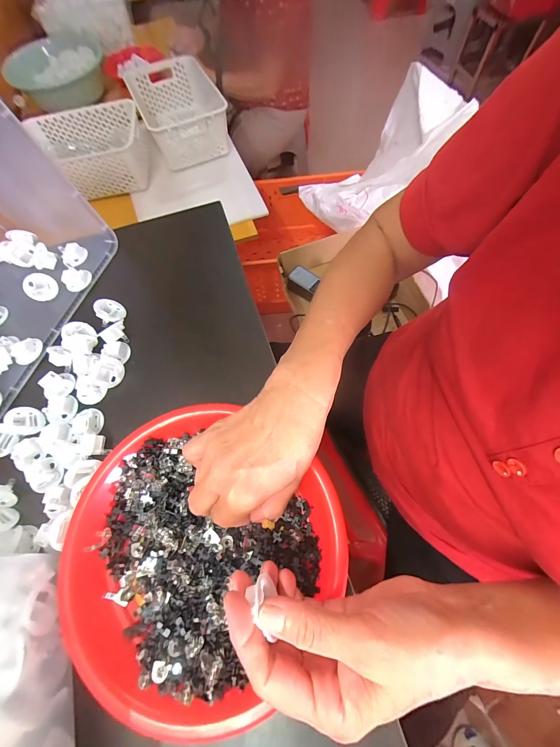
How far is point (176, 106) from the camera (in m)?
0.81
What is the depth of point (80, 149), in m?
0.73
